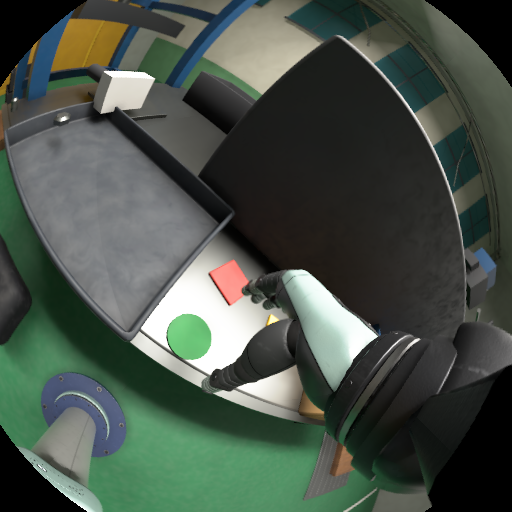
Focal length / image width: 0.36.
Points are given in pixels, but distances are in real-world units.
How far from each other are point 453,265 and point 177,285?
2.021 feet

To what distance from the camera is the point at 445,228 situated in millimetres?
240

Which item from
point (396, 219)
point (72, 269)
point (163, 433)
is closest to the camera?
point (72, 269)

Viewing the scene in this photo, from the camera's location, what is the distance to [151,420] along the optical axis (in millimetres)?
594

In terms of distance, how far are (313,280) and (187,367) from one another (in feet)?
0.70

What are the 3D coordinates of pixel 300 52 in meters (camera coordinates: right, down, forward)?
(0.765, -3.500, 1.701)

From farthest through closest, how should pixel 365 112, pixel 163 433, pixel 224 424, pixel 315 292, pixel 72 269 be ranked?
1. pixel 224 424
2. pixel 163 433
3. pixel 365 112
4. pixel 72 269
5. pixel 315 292

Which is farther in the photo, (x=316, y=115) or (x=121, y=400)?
(x=121, y=400)

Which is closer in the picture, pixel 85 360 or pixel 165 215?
pixel 165 215

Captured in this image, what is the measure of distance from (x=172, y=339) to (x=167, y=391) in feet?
3.02

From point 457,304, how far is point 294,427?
5.105 feet

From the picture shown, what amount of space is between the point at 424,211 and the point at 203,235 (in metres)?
0.44

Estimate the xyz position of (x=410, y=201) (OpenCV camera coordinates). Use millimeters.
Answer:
(290, -102, 250)

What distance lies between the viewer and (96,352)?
1.988 ft

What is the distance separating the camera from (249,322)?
329 millimetres

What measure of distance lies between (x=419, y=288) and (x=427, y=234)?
0.17 meters

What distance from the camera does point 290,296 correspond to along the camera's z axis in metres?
0.11

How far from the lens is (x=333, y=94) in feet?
0.64

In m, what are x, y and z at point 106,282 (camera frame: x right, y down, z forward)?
(-0.200, 0.035, 0.189)

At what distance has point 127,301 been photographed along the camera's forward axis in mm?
200

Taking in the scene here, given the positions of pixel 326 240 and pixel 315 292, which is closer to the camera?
pixel 315 292

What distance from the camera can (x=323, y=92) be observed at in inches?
7.79

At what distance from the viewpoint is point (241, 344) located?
294 mm
